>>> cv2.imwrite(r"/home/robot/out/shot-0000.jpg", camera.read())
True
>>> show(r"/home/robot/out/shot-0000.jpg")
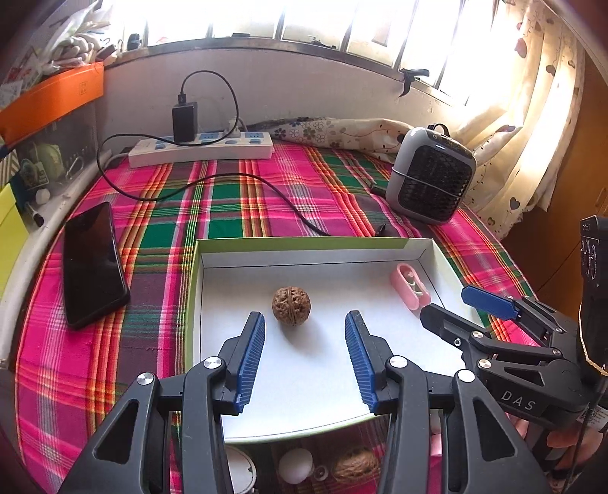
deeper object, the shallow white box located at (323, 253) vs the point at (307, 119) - The point at (307, 119)
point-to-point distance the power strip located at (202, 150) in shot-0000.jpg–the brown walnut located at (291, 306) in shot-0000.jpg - 30.4 centimeters
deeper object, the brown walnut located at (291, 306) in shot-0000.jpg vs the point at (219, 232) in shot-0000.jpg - The point at (219, 232) in shot-0000.jpg
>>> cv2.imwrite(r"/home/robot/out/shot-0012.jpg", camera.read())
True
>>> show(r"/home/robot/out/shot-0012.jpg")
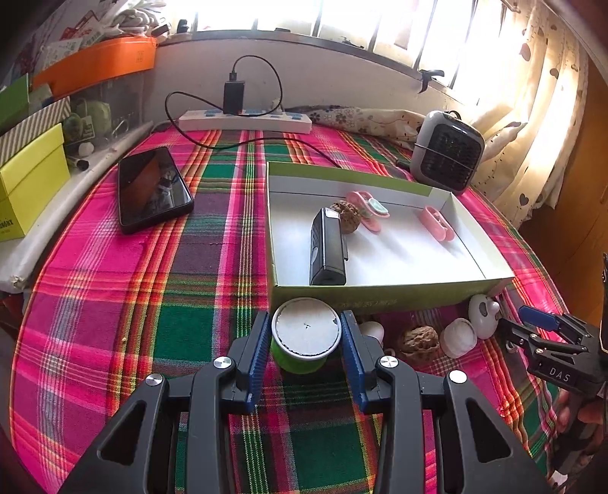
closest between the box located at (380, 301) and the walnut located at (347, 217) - The box
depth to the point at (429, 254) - 21.4 centimeters
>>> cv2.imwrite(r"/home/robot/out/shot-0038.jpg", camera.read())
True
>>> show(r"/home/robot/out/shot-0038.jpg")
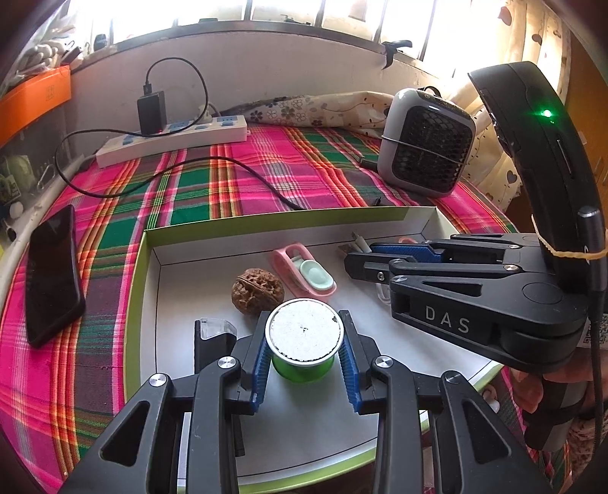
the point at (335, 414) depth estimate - 10.4 centimeters
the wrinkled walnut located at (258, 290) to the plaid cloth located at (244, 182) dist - 15.2 centimeters
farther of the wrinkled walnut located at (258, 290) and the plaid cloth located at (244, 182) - The plaid cloth
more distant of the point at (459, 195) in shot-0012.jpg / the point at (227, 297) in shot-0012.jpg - The point at (459, 195) in shot-0012.jpg
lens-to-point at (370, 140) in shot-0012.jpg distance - 46.9 centimeters
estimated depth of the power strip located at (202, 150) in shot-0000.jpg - 32.2 centimeters
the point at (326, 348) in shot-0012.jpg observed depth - 10.0 centimeters
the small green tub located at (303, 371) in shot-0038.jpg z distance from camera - 9.6 centimeters
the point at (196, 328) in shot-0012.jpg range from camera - 12.6 centimeters
